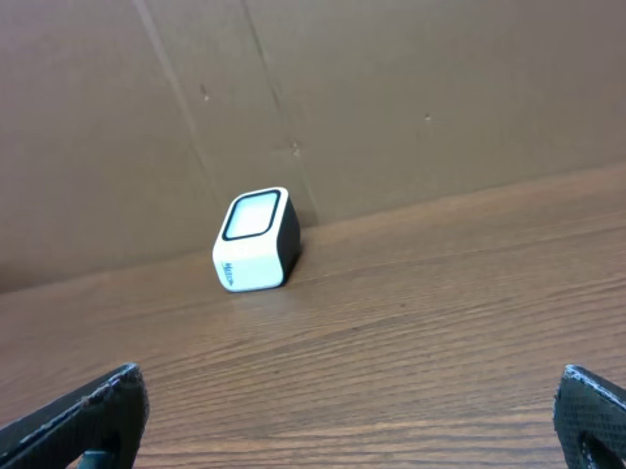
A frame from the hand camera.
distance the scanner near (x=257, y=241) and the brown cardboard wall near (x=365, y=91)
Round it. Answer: Roughly 25 cm.
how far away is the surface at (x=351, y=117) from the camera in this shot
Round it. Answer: Roughly 59 cm.
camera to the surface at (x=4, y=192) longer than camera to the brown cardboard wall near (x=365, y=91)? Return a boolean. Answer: True
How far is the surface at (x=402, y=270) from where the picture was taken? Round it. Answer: Roughly 47 cm.
